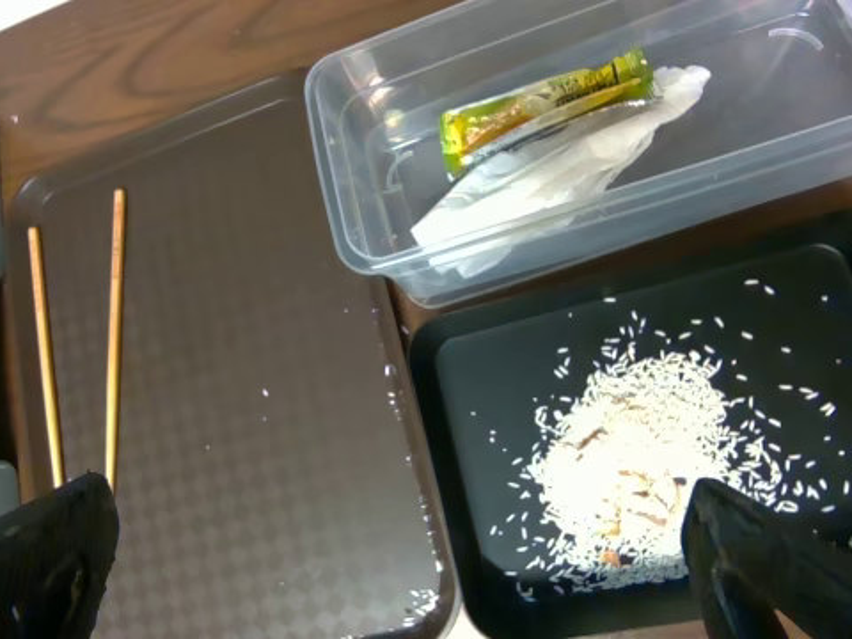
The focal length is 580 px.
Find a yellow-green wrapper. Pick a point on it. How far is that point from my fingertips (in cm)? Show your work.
Where the fingertips would meet: pixel (391, 528), depth ≈ 9.5 cm
Yellow-green wrapper: pixel (593, 87), depth ≈ 35.3 cm
Forward = object depth - fingertip depth = 35.3 - 9.5 = 25.8 cm
Right of the fingertips ≈ 12.4 cm
Down from the fingertips ≈ -17.6 cm
Total distance = sqrt(forward^2 + right^2 + down^2) = sqrt(25.8^2 + 12.4^2 + (-17.6)^2) = 33.6 cm
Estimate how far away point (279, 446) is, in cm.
39.5
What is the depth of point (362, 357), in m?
0.390
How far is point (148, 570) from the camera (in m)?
0.404
